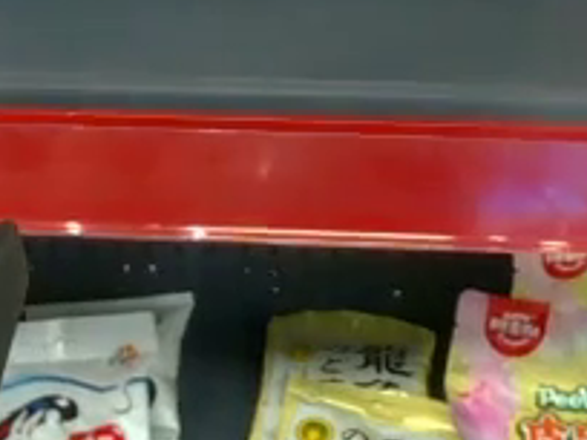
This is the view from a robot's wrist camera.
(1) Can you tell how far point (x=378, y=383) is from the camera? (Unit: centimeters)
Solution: about 69.3 cm
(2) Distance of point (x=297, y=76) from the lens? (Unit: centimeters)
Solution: about 29.4 cm
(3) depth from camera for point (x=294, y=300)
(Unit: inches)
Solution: about 30.4 in
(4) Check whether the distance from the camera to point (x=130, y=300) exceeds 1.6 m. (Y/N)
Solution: N
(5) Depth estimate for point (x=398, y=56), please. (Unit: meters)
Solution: about 0.302 m
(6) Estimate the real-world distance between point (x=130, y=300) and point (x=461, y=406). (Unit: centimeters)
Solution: about 30.8 cm
